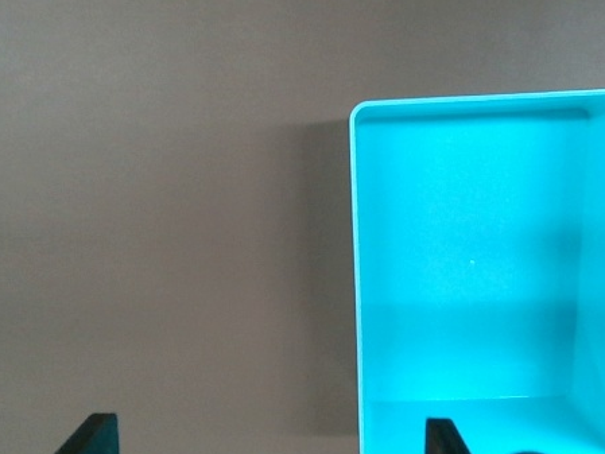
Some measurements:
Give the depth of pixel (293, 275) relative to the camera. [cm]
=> 53.0 centimetres or so.
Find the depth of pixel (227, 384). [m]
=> I'd estimate 0.555 metres.
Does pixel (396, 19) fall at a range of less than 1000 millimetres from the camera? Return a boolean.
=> true
